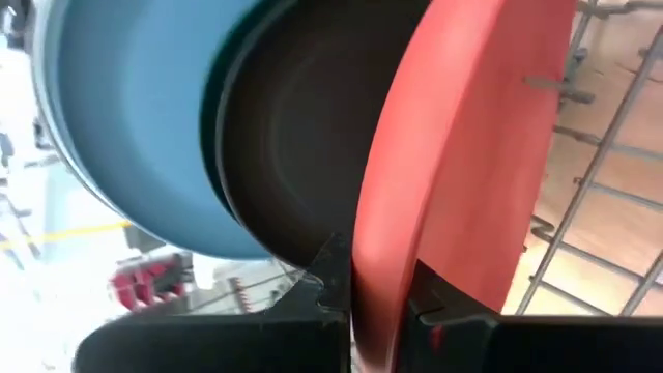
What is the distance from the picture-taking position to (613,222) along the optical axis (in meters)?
0.203

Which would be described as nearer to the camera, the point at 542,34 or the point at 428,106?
the point at 428,106

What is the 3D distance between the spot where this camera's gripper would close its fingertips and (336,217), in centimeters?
9.2

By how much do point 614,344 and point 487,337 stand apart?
1.3cm

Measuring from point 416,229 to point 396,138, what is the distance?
0.070 feet

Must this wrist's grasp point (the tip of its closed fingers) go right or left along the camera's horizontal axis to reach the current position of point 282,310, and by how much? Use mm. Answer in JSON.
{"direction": "left", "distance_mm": 19}

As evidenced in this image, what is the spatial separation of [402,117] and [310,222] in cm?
13.0

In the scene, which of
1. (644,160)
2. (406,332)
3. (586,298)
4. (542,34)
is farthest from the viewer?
(586,298)

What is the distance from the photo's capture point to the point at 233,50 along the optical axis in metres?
0.169

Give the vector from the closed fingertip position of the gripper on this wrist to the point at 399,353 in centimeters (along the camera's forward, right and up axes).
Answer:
(-3.5, 0.4, -1.8)

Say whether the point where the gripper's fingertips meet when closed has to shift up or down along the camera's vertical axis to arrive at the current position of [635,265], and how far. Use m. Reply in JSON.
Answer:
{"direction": "down", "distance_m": 0.026}

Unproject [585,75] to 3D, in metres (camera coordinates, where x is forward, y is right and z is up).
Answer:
(0.203, 0.153, 0.070)

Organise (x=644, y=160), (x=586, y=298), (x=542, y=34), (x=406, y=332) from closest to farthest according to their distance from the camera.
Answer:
1. (x=406, y=332)
2. (x=542, y=34)
3. (x=644, y=160)
4. (x=586, y=298)

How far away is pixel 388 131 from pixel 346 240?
3.4 centimetres

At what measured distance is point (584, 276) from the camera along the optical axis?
8.74 inches

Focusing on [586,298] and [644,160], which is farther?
[586,298]

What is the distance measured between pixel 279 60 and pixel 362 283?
12.7cm

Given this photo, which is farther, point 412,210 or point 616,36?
point 616,36

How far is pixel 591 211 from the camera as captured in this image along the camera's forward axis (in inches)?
8.36

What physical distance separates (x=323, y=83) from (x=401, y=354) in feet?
0.462

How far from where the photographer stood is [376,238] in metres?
0.077

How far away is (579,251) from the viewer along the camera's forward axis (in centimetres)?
22.2

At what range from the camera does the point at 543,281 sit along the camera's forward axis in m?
0.246

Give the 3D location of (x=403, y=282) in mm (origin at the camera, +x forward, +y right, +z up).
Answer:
(71, 15, -20)

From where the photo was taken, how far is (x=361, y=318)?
0.080 meters

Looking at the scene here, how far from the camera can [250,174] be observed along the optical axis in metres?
0.184

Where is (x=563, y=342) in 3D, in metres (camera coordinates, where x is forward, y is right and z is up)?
(0.036, 0.025, -0.016)
